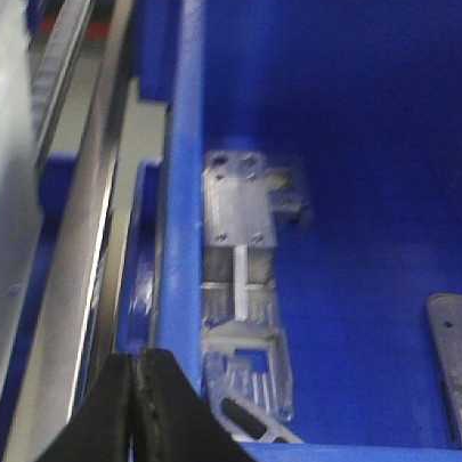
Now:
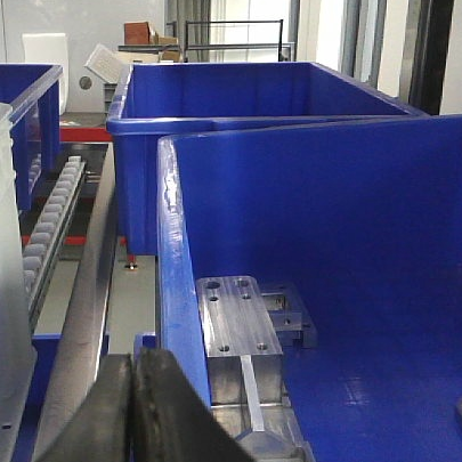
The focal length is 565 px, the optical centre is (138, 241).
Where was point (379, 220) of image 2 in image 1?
[404, 96]
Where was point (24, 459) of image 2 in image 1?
[29, 319]
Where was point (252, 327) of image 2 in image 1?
[252, 215]
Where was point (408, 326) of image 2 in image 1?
[404, 213]
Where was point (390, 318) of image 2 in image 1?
[389, 203]
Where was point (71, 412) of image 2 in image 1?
[73, 282]
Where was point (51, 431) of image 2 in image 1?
[55, 299]
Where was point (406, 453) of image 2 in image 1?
[370, 344]
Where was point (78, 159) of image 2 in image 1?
out of view
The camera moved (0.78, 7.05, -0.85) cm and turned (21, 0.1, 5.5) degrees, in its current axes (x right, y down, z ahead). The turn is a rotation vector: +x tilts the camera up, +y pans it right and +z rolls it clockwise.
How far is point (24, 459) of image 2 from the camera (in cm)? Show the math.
In image 1: (29, 319)
Lens distortion: small
Without the rotation = (29, 319) rotated by (-21, -0.1, -5.5) degrees = (33, 564)
Parallax in y = 564 - 459 = 105 px
Pixels from centre = 564 - 241 = 323 px
Depth = (focal length * move down - pixels from centre * move ahead) / parallax = (565 * 7.05 - 323 * (-0.85)) / 105 = (3983.25 - (-274.55)) / 105 = 4257.8 / 105 = 40.6 cm
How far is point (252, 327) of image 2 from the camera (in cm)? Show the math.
In image 1: (252, 215)
Lens distortion: small
Without the rotation = (252, 215) rotated by (-21, -0.1, -5.5) degrees = (264, 416)
Parallax in y = 416 - 327 = 89 px
Pixels from centre = 416 - 241 = 175 px
Depth = (focal length * move down - pixels from centre * move ahead) / parallax = (565 * 7.05 - 175 * (-0.85)) / 89 = (3983.25 - (-148.75)) / 89 = 4132 / 89 = 46.4 cm
